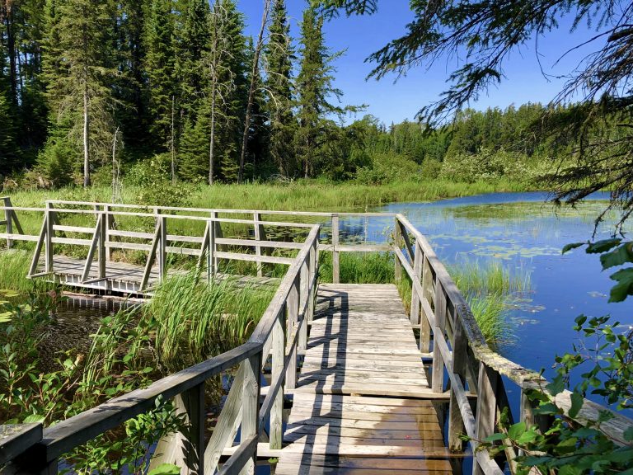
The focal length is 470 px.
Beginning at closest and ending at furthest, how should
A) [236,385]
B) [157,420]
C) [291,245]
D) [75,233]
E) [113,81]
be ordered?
[157,420]
[236,385]
[291,245]
[75,233]
[113,81]

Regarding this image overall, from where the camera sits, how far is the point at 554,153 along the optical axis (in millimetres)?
3814

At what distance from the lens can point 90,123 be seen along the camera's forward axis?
26.0 m

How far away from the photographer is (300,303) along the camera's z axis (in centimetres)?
465

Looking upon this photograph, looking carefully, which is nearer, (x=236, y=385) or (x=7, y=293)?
(x=236, y=385)

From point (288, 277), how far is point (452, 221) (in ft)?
54.1

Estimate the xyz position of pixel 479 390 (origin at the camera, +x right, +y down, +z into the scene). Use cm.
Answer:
(72, 68, 211)

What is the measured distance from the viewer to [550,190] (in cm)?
379

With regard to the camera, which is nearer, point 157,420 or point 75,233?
point 157,420

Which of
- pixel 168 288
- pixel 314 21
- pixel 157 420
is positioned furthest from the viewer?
pixel 168 288

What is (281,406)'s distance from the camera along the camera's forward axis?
3362 mm

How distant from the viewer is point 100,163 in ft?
109

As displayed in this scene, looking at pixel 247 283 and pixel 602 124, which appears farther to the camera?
pixel 247 283

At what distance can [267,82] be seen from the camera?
38.3m

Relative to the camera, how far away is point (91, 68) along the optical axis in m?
24.5

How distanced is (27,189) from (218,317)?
80.4 ft

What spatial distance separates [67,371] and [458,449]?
261 centimetres

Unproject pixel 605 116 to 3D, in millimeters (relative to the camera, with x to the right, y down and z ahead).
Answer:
(2048, -856, 3394)

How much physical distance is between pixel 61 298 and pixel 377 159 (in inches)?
1743

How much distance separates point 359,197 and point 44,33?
2828cm

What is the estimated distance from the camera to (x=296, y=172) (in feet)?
126

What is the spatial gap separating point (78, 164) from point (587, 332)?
110 ft

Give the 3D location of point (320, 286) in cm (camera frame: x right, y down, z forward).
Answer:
(6, 83, 803)
